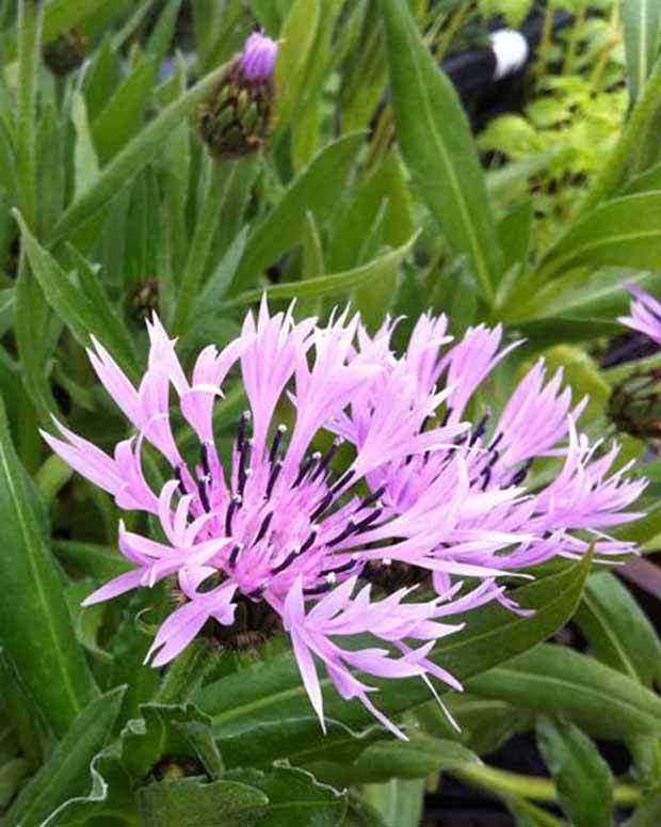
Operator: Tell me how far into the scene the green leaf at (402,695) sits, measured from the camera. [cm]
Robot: About 24.4 centimetres.
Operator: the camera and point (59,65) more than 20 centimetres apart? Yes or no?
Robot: Yes.
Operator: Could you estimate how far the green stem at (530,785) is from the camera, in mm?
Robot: About 362 millimetres from the camera.
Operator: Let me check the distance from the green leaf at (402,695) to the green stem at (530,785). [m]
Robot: Just about 0.127 metres.
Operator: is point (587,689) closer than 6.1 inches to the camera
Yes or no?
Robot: No.
